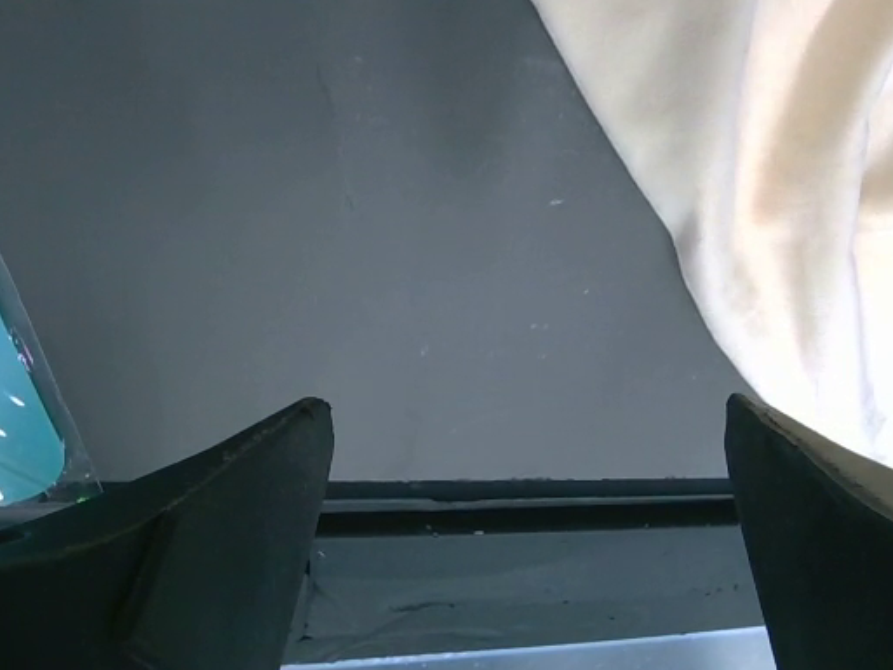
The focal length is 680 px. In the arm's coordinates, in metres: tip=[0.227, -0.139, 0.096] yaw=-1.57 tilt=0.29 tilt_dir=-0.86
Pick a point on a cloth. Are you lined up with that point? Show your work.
Cloth: pixel (827, 87)
Where the gripper would land: (466, 217)
Offset right in the image ≈ 0.110 m
Offset up in the image ≈ 0.036 m
Image right, in the arm's axes = (cos(yaw), sin(yaw)) = (cos(-1.57), sin(-1.57)) = (0.001, -1.000)
Image up, in the arm's axes = (-sin(yaw), cos(yaw)) = (1.000, 0.001)
Move = offset right · image right + offset up · image up = 0.110 · (0.001, -1.000) + 0.036 · (1.000, 0.001) = (0.036, -0.110) m
Target = tip + move = (0.227, -0.139) + (0.036, -0.110) = (0.263, -0.249) m
Length of the move = √(0.036² + (-0.110)²) = 0.116 m
Lined up (within 0.02 m)? 0.116 ≥ 0.02, so no
